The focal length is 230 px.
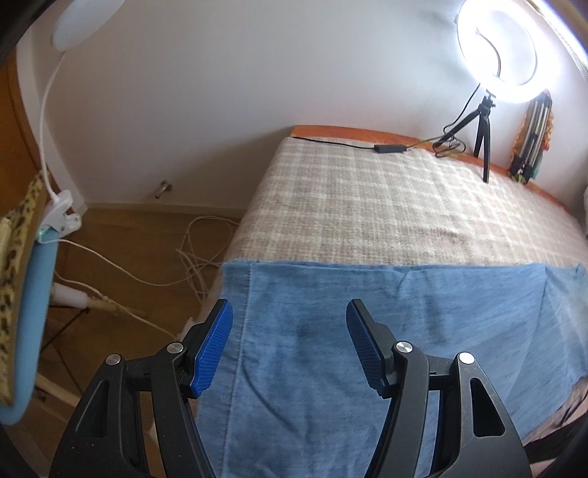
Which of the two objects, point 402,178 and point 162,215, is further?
point 162,215

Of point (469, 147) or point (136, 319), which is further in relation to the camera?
point (136, 319)

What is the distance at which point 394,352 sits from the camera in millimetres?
69

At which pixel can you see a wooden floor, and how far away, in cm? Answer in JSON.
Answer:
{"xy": [121, 228], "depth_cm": 74.5}

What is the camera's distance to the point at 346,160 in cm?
34.6

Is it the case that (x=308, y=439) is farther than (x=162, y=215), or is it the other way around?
(x=162, y=215)

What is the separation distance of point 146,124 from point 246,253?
0.607 meters

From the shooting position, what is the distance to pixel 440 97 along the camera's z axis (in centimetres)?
34.2

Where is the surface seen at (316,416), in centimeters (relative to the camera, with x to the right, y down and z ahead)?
(1.8, 12.4, 12.9)

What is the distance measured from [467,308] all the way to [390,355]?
0.570 ft

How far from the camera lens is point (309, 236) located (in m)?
0.246

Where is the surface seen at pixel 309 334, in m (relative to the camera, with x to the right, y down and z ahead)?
(0.015, 0.073, 0.175)

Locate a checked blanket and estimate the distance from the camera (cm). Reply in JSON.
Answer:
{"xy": [367, 205], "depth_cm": 27.4}

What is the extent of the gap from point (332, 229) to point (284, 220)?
0.056 meters

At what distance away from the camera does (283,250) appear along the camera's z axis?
23.5 cm

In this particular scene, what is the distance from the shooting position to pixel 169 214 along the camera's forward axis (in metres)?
0.777

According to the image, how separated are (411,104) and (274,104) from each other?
1.037 ft

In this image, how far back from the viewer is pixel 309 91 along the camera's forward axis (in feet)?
1.347

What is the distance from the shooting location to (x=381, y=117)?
426 mm

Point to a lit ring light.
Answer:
(495, 48)
